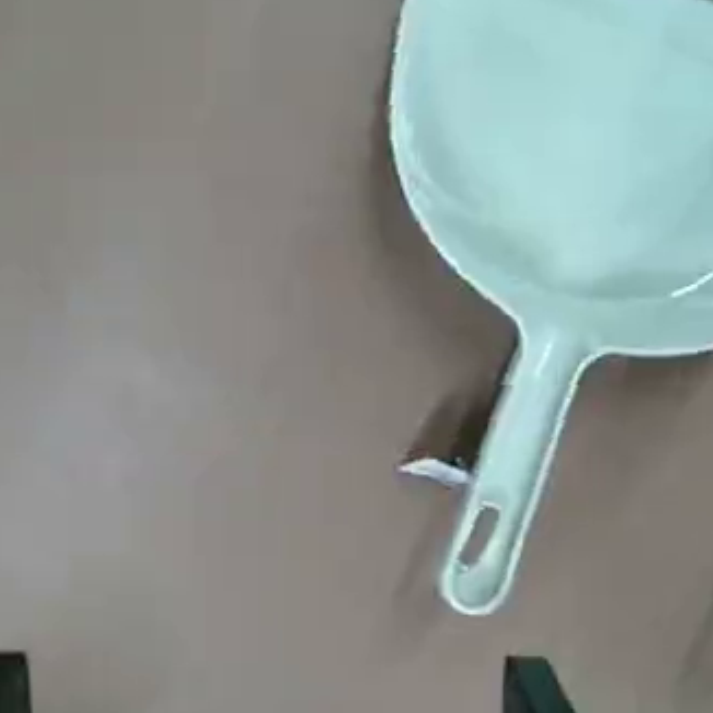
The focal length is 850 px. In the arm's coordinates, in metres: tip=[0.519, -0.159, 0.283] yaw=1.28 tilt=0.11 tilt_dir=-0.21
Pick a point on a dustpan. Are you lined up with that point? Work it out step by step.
Dustpan: at (635, 160)
Going straight down, the gripper lands at: (304, 362)
Gap right in the picture ≈ 0.160 m
Gap up in the picture ≈ 0.099 m
Picture right, in the arm's axes = (cos(yaw), sin(yaw)) = (cos(1.28), sin(1.28)) = (0.287, 0.958)
Picture up, in the arm's axes = (-sin(yaw), cos(yaw)) = (-0.958, 0.287)
Move = gap right × picture right + gap up × picture up = 0.160 × (0.287, 0.958) + 0.099 × (-0.958, 0.287) = (-0.049, 0.182) m
Target = tip + move = (0.519, -0.159) + (-0.049, 0.182) = (0.470, 0.023) m
Length of the move = √((-0.049)² + 0.182²) = 0.188 m
Lined up (within 0.02 m)? 0.188 ≥ 0.02, so no
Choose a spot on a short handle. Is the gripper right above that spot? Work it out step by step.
Short handle: at (515, 460)
Going straight down, the gripper lands at: (304, 362)
Gap right in the picture ≈ 0.097 m
Gap up in the picture ≈ -0.034 m
Picture right, in the arm's axes = (cos(yaw), sin(yaw)) = (cos(1.28), sin(1.28)) = (0.287, 0.958)
Picture up, in the arm's axes = (-sin(yaw), cos(yaw)) = (-0.958, 0.287)
Move = gap right × picture right + gap up × picture up = 0.097 × (0.287, 0.958) + (-0.034) × (-0.958, 0.287) = (0.060, 0.083) m
Target = tip + move = (0.519, -0.159) + (0.060, 0.083) = (0.579, -0.076) m
Length of the move = √(0.060² + 0.083²) = 0.102 m
Lined up (within 0.02 m)? 0.102 ≥ 0.02, so no
